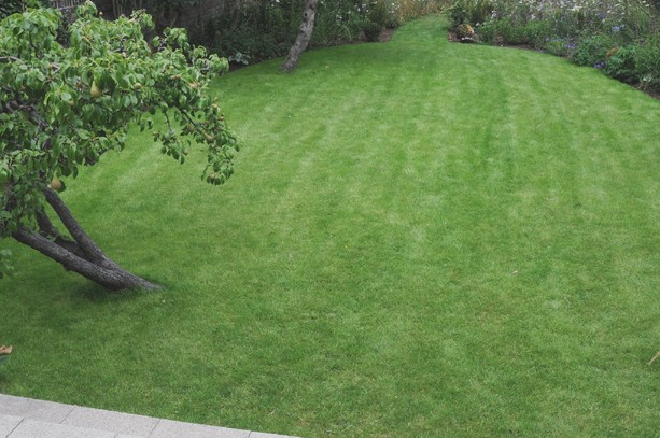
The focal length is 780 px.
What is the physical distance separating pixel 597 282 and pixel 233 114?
4782 mm

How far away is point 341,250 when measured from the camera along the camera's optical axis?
5.71 metres

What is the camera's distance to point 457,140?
787cm

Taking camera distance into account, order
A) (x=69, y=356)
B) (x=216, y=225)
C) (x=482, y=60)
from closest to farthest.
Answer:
1. (x=69, y=356)
2. (x=216, y=225)
3. (x=482, y=60)

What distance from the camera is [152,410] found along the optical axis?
4.09 meters

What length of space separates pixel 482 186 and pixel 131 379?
11.8 ft

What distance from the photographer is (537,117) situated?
28.0 ft

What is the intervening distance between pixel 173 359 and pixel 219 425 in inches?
26.1

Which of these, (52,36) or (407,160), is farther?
(407,160)

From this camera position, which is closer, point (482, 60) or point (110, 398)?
point (110, 398)

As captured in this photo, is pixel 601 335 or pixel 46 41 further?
pixel 601 335

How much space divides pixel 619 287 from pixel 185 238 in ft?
10.1

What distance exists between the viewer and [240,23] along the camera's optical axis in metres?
11.7

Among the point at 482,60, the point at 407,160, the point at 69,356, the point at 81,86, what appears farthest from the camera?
the point at 482,60

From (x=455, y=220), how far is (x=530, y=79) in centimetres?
451

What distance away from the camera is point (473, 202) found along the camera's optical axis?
645 cm

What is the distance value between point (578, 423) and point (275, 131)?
499 centimetres

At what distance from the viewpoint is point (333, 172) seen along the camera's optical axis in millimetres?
7112

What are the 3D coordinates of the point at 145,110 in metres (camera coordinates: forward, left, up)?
(4.29, 1.02, 0.60)

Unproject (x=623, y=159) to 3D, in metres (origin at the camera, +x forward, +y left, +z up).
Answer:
(7.36, -2.73, 0.56)

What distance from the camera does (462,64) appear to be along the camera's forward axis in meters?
10.7

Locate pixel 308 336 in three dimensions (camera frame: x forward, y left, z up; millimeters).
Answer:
(4697, 129, -691)

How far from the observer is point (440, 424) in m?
3.97
